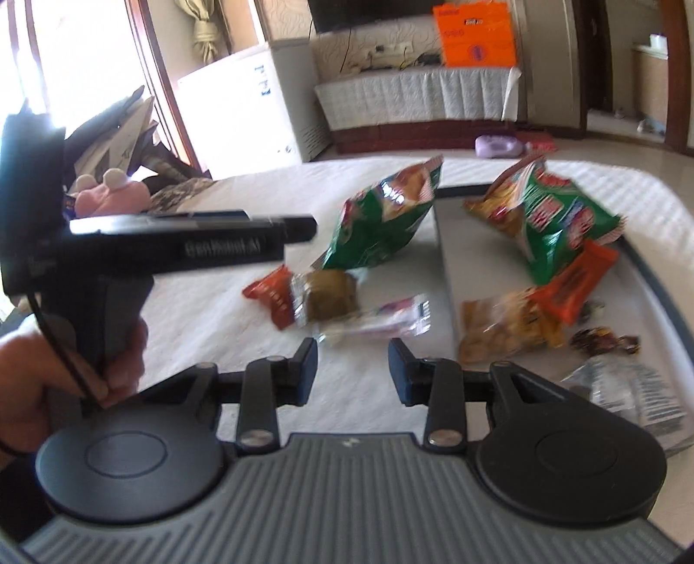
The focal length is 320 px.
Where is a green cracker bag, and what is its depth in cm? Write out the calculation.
Position in the image: (381, 218)
Edge pixels: (366, 189), (403, 247)
Size in pixels = sqrt((403 - 366)^2 + (247 - 189)^2) = 69 px
Actual size: about 6.4 cm
Depth = focal length * actual size / size in pixels = 320 * 6.4 / 69 = 29.7 cm
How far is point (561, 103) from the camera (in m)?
1.61
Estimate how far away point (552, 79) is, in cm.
154.1
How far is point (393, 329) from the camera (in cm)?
23.9
